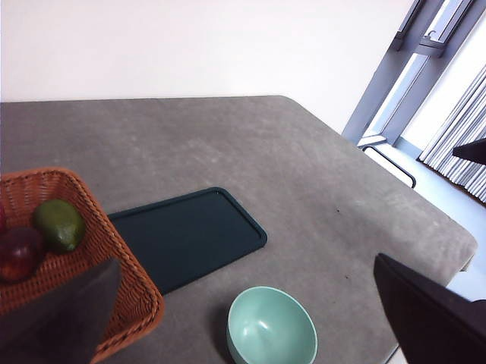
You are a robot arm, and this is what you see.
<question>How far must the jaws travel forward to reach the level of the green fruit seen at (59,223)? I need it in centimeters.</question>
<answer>29.1 cm.</answer>
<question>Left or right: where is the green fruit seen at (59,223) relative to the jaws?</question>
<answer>Left.</answer>
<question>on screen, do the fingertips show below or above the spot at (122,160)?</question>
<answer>Below.</answer>
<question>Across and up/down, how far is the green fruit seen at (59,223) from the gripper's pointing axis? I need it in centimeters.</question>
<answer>Left: 24.2 cm, then down: 13.3 cm.</answer>
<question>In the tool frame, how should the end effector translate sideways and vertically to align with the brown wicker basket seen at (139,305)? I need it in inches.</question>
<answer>Left: 5.1 in, then down: 8.2 in.</answer>
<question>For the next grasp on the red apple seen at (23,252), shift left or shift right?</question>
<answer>Left.</answer>
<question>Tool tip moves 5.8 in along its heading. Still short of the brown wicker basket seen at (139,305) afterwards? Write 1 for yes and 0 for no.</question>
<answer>1</answer>
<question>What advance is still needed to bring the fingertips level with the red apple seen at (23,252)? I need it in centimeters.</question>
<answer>23.6 cm.</answer>
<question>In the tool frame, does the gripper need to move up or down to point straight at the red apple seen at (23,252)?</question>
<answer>Down.</answer>
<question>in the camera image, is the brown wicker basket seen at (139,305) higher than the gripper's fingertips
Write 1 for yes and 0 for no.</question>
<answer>0.</answer>
